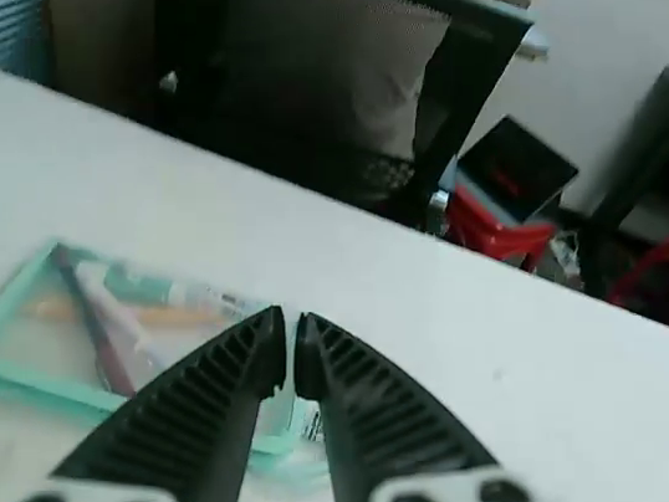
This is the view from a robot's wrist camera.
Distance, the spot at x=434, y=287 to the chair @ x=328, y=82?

16.1 in

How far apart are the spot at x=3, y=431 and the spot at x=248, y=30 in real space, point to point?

25.8 in

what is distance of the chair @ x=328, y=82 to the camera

32.6 in

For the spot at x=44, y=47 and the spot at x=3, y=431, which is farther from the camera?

The spot at x=44, y=47

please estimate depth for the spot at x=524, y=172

53.3 in

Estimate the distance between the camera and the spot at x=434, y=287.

22.0 in

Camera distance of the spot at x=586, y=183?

85.9 in

